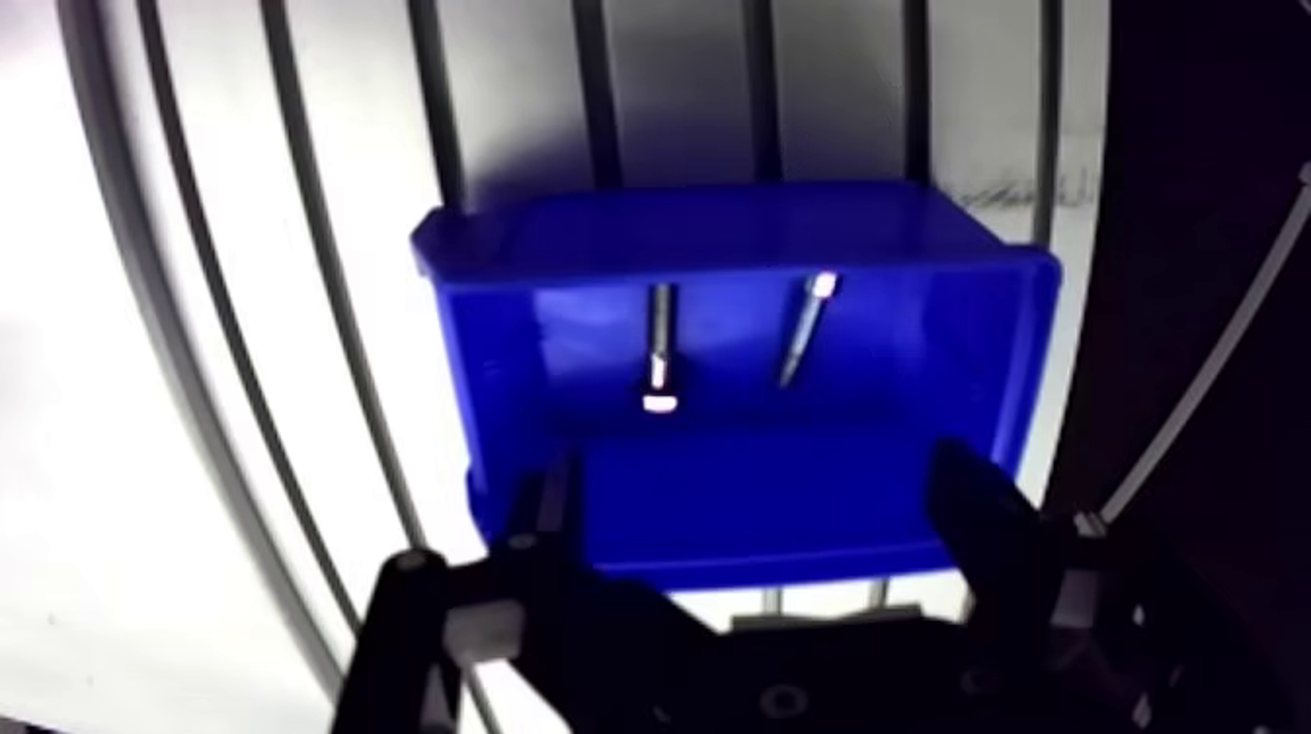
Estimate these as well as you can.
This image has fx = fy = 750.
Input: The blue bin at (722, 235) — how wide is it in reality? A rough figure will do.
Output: Approx. 12 centimeters
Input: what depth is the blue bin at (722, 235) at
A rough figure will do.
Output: Approx. 19 centimeters
